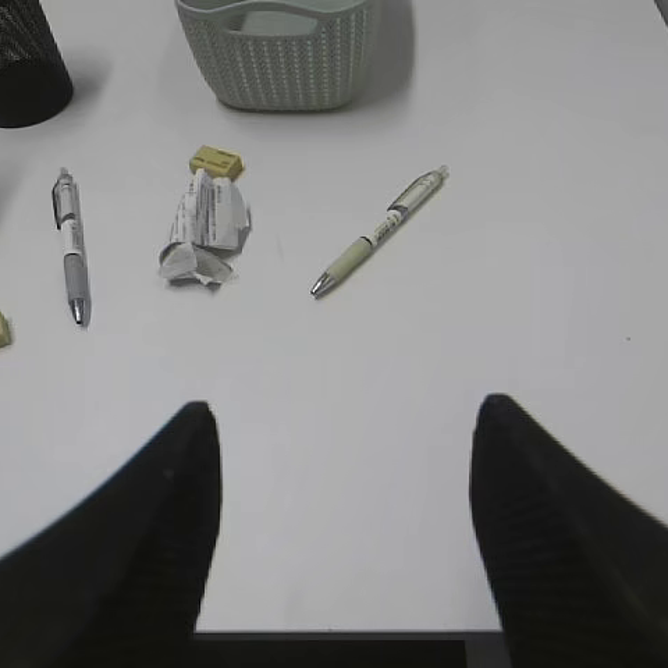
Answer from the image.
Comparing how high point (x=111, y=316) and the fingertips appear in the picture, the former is higher.
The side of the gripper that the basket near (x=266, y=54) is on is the left.
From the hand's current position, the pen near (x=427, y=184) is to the right.
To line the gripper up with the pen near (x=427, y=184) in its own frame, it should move 63 millimeters right and 46 millimeters down.
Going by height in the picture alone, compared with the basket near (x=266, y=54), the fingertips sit lower.
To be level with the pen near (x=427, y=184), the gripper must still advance 372 millimeters.
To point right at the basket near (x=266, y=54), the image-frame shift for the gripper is up.
